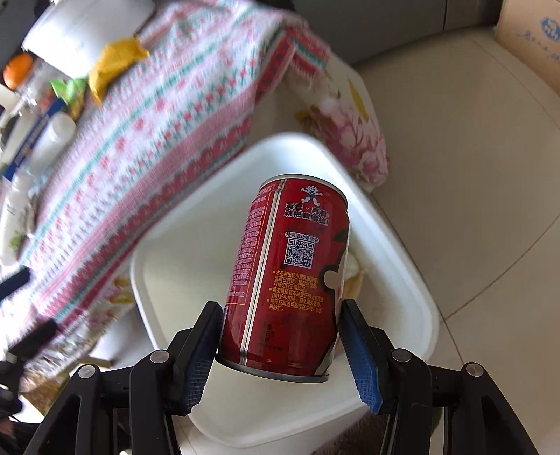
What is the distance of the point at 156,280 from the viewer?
0.747ft

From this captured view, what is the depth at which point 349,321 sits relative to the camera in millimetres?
91

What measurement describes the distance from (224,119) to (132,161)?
10.0cm

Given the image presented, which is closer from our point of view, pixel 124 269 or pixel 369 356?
pixel 369 356

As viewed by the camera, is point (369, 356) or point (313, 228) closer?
point (369, 356)

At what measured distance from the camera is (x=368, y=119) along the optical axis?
260 millimetres

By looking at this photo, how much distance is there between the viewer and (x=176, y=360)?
6.7cm

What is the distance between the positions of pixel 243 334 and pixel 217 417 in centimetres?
17.9

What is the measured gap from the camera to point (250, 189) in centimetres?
22.5

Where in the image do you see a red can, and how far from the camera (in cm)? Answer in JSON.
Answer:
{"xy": [291, 280], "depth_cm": 8.9}

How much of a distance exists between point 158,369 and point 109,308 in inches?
10.18

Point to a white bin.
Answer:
(396, 266)

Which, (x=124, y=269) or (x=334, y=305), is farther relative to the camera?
(x=124, y=269)

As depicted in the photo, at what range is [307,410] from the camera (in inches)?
6.47

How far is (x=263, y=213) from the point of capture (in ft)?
0.34

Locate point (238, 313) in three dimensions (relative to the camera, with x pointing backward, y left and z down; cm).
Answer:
(-9.1, 1.6, 3.4)

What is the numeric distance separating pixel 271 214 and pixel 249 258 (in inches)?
0.83

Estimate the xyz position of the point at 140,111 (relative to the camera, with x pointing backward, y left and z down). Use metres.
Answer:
(-0.197, 0.146, -0.124)

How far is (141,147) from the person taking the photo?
0.19 metres
